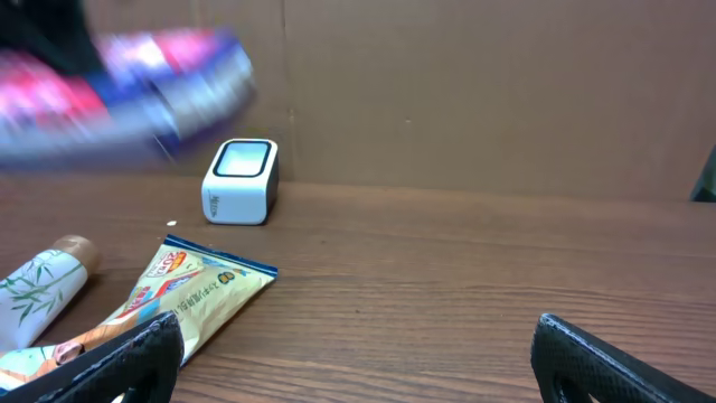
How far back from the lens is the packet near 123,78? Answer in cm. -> Approximately 23.0 cm.
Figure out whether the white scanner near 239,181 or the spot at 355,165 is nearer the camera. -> That's the white scanner near 239,181.
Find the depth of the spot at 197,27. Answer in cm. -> The camera is 56.6 cm from the spot at 197,27.
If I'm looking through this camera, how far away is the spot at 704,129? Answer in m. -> 0.558 m.
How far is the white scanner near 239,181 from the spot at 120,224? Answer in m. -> Close to 0.186 m.
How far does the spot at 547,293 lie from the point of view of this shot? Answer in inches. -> Maybe 15.1 in.
